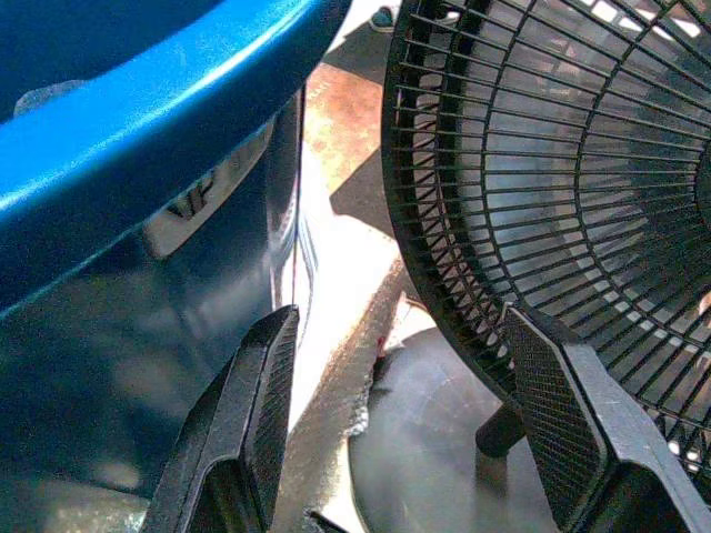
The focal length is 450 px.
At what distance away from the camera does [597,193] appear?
219 mm

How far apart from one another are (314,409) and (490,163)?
24.0cm

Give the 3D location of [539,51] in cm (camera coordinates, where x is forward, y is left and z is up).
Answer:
(19.9, -8.3, 9.4)

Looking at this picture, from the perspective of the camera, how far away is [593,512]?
7.2 centimetres

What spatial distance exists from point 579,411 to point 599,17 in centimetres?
17.6

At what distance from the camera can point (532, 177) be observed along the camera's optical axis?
22.9 cm

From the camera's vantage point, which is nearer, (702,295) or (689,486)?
(689,486)

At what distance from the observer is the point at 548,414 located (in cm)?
8.8

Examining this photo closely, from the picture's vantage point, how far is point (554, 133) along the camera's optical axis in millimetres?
214

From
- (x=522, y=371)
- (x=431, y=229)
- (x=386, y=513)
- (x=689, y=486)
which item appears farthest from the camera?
(x=386, y=513)

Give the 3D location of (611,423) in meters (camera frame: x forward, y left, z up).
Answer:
(0.071, -0.041, -0.026)

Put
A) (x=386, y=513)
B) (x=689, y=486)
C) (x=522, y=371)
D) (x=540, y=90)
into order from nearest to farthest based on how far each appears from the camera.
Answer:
(x=689, y=486)
(x=522, y=371)
(x=540, y=90)
(x=386, y=513)

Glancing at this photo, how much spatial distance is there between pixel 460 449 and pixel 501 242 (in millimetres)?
401

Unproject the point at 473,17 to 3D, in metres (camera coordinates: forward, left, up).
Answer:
(0.204, -0.055, 0.112)

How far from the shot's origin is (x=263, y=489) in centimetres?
7.7

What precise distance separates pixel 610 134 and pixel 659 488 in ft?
0.61

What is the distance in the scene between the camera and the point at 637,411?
0.07 meters

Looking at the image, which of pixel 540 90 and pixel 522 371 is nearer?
pixel 522 371

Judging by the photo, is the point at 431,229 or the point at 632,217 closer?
the point at 632,217

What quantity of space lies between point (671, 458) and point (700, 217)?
188mm

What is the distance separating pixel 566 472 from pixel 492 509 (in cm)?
51.7

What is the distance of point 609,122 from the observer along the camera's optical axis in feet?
0.67

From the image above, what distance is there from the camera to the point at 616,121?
0.664ft
